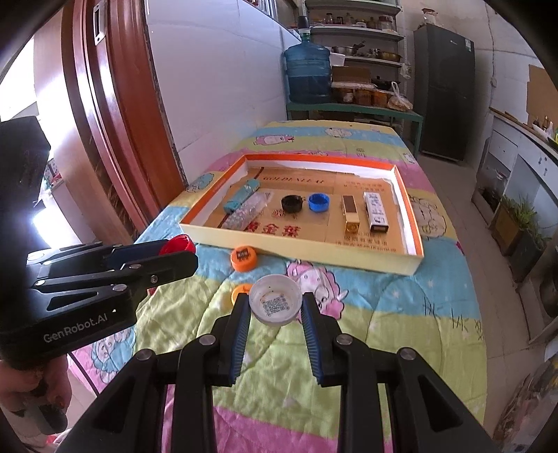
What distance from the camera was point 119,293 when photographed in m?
0.070

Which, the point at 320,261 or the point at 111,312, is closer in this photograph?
the point at 111,312

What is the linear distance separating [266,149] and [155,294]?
1.432 feet

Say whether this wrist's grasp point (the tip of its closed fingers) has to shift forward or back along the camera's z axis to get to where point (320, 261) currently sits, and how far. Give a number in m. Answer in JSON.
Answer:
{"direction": "forward", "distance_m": 0.104}

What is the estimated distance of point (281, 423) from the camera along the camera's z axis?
12.5 cm

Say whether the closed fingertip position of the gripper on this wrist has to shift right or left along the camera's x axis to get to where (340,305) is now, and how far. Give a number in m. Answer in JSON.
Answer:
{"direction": "right", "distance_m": 0.062}

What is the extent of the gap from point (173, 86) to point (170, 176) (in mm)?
195

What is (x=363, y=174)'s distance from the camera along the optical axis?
0.365 m

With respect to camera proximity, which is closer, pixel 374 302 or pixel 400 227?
pixel 374 302

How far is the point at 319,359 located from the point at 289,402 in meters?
0.109

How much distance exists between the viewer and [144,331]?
0.191 m

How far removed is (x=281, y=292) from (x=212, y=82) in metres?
0.559

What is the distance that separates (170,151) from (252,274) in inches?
12.14

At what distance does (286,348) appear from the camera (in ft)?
0.569

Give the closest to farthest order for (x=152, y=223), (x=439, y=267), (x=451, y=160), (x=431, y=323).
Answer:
1. (x=431, y=323)
2. (x=439, y=267)
3. (x=152, y=223)
4. (x=451, y=160)

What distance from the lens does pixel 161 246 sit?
0.501ft

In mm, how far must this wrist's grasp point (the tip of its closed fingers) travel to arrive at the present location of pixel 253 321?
81

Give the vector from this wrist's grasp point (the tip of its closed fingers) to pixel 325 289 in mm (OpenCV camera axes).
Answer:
(49, 10, 83)

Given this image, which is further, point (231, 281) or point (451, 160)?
point (451, 160)

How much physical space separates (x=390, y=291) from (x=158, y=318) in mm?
254

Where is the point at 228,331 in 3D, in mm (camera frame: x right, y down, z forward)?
(-20, 38, 85)

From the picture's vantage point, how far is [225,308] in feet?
0.679

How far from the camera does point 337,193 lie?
0.329 m

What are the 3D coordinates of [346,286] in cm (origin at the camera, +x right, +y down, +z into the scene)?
(7.2, 4.5, 21.1)

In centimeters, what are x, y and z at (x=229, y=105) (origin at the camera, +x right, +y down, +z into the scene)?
(-13.8, -40.3, 51.8)

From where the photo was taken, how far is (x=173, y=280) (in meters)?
0.127

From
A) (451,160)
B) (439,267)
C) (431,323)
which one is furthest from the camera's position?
(451,160)
